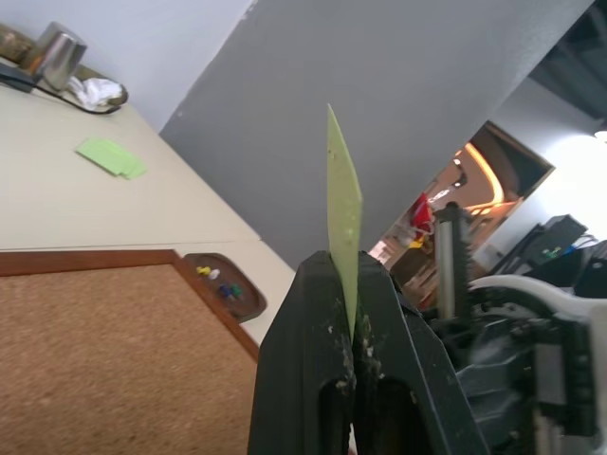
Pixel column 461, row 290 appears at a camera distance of 14.7 cm.
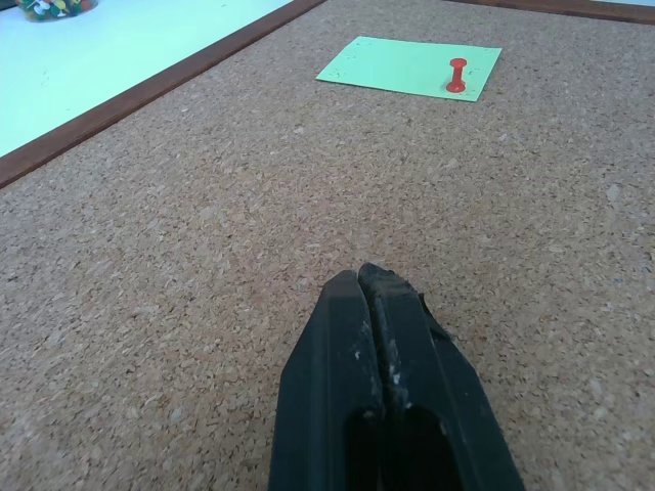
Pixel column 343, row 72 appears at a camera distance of 19.2 cm.
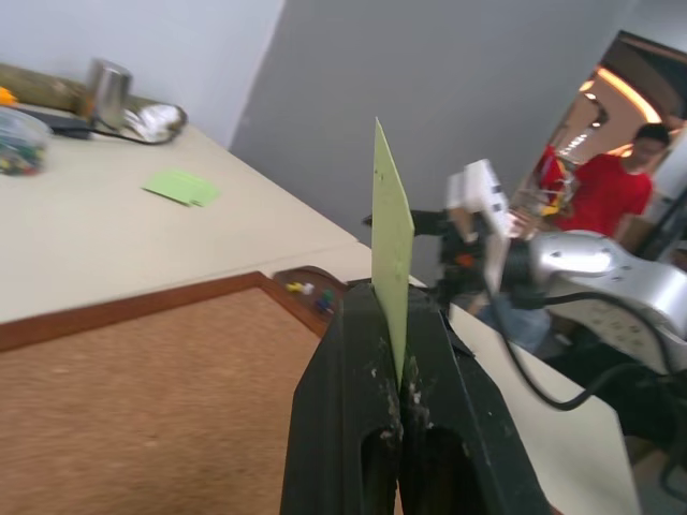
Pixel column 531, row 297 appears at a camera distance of 31.2 cm.
